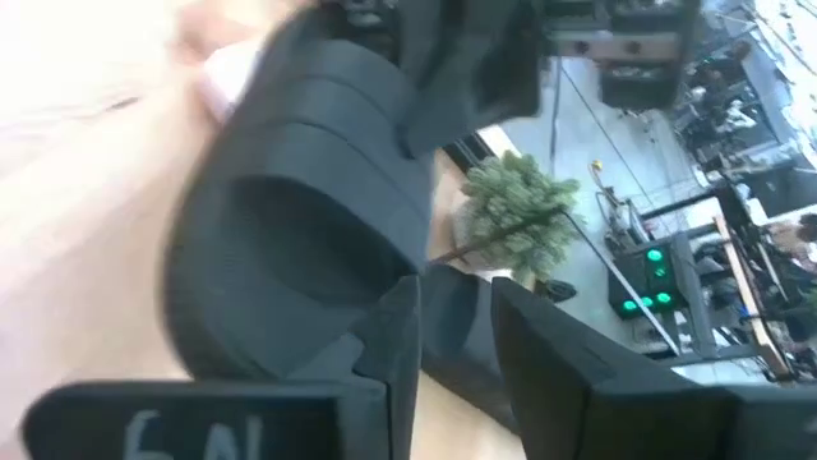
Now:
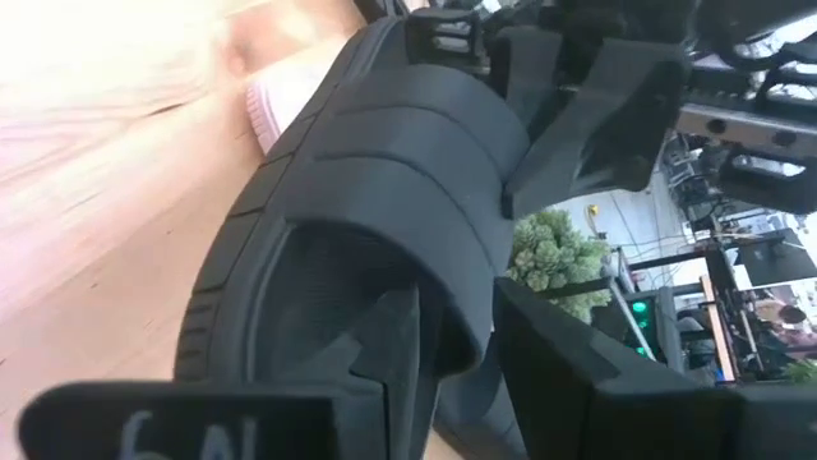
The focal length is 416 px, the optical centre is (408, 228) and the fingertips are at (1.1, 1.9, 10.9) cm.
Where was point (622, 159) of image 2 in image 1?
[508, 90]
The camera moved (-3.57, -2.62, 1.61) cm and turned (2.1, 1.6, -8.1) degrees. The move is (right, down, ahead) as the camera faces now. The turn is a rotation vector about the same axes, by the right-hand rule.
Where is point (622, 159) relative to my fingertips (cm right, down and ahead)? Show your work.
In image 1: (508, 90)
Lens distortion: small
With the camera's turn undone = (508, 90) rotated by (-2.1, -1.6, 8.1) degrees = (512, 122)
Parallax in x = 512 - 622 = -110 px
Pixels from centre = 512 - 408 = 104 px
Depth = (focal length * move right - pixels from centre * move ahead) / parallax = (416 * (-3.57) - 104 * 1.61) / (-110) = (-1485.12 - 167.44) / (-110) = -1652.56 / (-110) = 15.0 cm
Right of the camera = (x - centre x) * depth / focal length = (622 - 408) * 15.0 / 416 = 7.7 cm
Down from the camera = (y - centre y) * depth / focal length = (159 - 228) * 15.0 / 416 = -2.5 cm
Offset = (right, down, depth) - fingertips = (7.7, -2.5, 15.0) - (1.1, 1.9, 10.9) = (6.6, -4.4, 4.1) cm
Is that point where the fingertips would close? no
